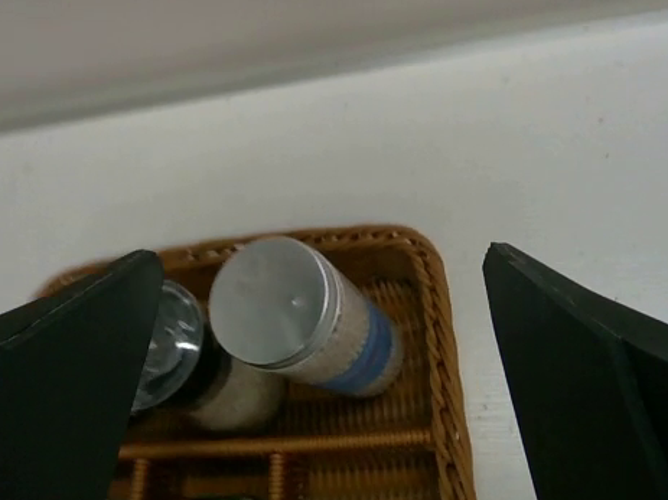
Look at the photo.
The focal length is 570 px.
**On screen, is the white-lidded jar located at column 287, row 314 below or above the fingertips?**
Below.

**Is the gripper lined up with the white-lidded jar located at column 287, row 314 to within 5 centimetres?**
No.

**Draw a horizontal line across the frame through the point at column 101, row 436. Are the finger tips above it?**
Yes.

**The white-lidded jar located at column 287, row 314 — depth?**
~25.0 centimetres.

